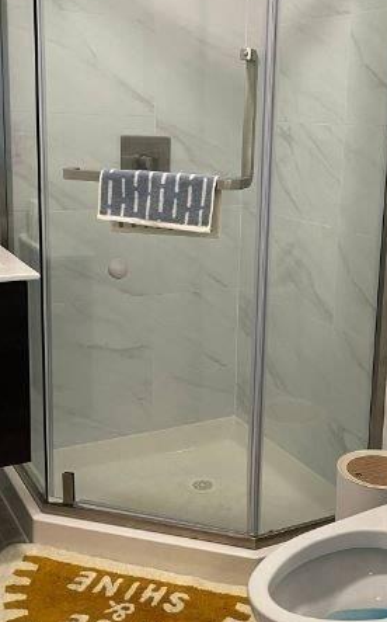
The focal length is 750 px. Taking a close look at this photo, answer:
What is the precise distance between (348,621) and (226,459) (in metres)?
0.96

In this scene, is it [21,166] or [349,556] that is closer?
[349,556]

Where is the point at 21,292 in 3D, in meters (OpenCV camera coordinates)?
(-0.46, -0.05, 2.00)

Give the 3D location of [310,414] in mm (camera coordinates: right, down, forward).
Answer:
(360, 318, 2318)

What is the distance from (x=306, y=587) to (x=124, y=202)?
1.11 metres

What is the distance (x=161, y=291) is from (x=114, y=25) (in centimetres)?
84

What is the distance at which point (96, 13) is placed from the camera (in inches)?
85.7

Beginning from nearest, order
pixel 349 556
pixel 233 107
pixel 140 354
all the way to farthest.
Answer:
pixel 349 556 → pixel 233 107 → pixel 140 354

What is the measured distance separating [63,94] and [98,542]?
4.33 ft

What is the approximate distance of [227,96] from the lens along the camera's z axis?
2131 mm

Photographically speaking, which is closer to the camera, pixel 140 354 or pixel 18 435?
pixel 18 435

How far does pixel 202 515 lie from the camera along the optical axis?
2.23 m

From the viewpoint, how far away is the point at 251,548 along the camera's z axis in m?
2.14

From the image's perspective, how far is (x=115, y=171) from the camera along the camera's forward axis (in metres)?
2.11

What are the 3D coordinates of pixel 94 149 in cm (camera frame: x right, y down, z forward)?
(-29, -48, 218)

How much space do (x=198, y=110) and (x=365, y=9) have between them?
1.80ft

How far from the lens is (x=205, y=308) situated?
2476 millimetres

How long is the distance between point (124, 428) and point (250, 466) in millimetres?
509

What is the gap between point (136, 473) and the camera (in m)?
2.41

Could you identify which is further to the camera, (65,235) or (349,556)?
(65,235)

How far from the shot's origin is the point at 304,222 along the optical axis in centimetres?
214

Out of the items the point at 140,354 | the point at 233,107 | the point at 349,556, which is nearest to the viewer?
the point at 349,556

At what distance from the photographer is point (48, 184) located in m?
2.21
